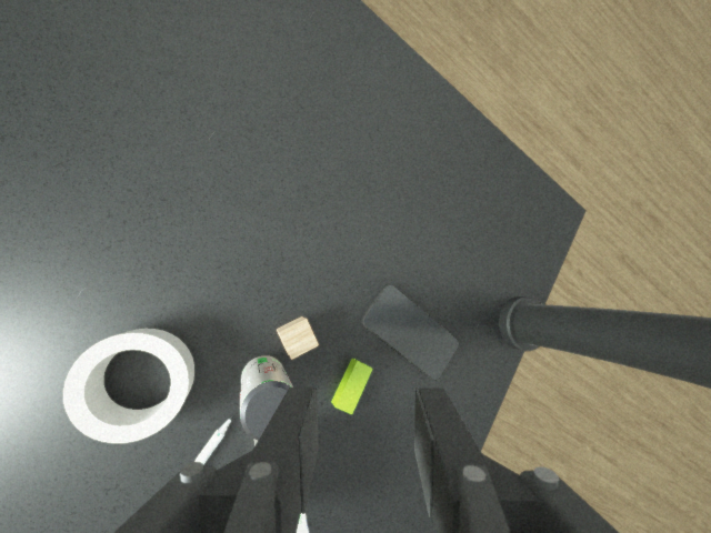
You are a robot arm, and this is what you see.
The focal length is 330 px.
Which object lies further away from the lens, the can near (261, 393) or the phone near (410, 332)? The phone.
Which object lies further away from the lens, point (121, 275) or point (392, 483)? Point (392, 483).
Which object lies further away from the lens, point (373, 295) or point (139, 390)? Point (373, 295).
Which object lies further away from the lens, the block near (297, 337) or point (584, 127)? Point (584, 127).
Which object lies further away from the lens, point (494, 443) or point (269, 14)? Point (494, 443).
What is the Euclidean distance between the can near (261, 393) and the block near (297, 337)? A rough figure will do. Around 113 millimeters.
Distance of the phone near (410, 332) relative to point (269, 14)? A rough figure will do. Around 492 millimeters.
